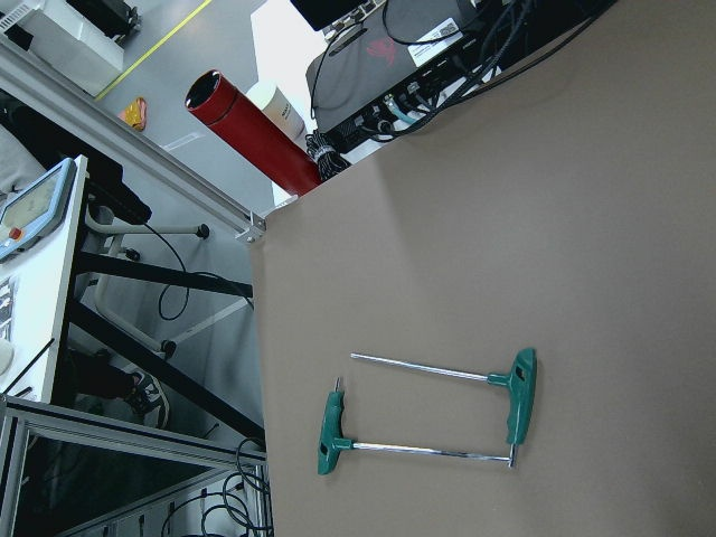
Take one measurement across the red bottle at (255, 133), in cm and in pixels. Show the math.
Actual size ~ 6.2 cm
Edge pixels: (238, 152), (269, 120)
Size in pixels = sqrt((269 - 238)**2 + (152 - 120)**2) = 45 px
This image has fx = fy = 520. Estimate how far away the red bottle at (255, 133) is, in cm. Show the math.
Depth = focal length * actual size / size in pixels = 520 * 6.2 / 45 = 71.6 cm
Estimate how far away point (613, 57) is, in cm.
53.8
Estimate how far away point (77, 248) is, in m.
1.213
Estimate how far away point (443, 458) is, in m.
0.463
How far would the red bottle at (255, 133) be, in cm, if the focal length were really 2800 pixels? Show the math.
Depth = focal length * actual size / size in pixels = 2800 * 6.2 / 45 = 385.8 cm
